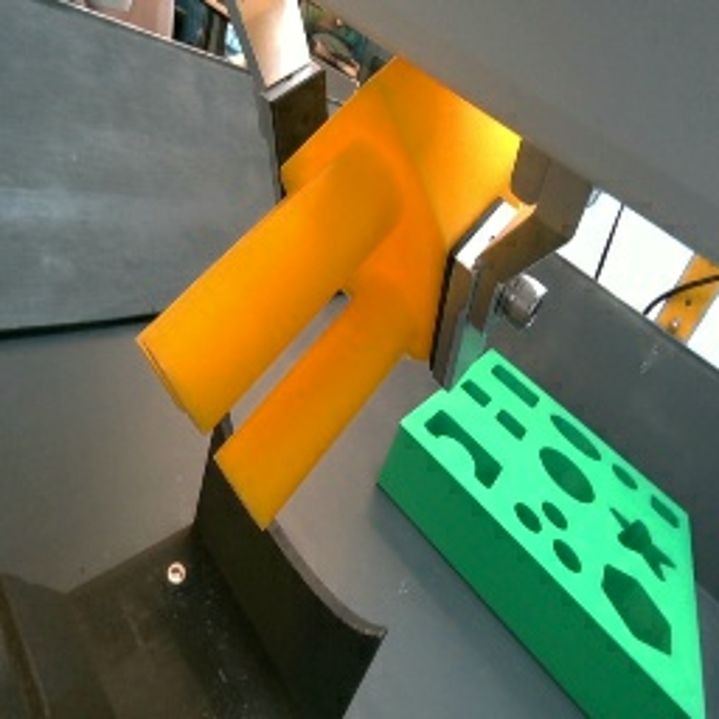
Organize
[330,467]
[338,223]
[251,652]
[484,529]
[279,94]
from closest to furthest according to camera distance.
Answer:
[338,223] → [279,94] → [251,652] → [484,529] → [330,467]

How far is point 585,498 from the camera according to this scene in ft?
1.304

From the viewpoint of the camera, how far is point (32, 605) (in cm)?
18.2

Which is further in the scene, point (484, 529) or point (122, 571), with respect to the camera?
point (484, 529)

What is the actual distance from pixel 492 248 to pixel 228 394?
72 millimetres

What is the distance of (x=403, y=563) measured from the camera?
317 mm

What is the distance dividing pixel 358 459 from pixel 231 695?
186 mm

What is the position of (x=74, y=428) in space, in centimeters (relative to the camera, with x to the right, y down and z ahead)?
(-17.9, 3.3, 28.1)

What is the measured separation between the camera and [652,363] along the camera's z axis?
48.2 centimetres

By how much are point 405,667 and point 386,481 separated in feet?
0.373

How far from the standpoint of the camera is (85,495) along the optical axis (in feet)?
0.833

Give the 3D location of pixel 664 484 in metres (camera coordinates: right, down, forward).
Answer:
(0.342, 0.103, 0.474)

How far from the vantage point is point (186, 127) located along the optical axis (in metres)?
0.434

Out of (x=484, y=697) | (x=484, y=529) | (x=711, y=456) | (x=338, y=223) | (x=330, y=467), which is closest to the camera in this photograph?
(x=338, y=223)

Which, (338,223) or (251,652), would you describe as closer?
(338,223)

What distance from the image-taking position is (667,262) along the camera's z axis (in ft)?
1.963

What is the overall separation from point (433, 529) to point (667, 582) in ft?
0.608

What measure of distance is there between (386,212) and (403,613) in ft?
0.759

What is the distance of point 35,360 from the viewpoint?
1.000 ft

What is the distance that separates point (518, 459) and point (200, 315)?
335mm

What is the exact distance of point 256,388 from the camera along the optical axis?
383mm

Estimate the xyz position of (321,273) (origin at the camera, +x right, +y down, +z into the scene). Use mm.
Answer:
(-8, -16, 111)

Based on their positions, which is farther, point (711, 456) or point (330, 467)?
point (711, 456)
